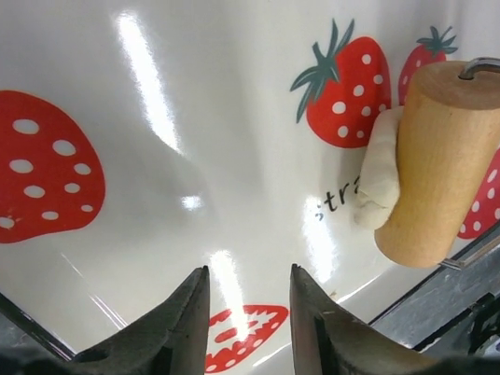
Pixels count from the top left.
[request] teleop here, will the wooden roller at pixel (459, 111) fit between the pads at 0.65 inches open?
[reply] no
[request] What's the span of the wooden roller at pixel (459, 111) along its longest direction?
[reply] 3.6 inches
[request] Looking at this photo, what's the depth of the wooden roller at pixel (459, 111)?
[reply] 5.9 inches
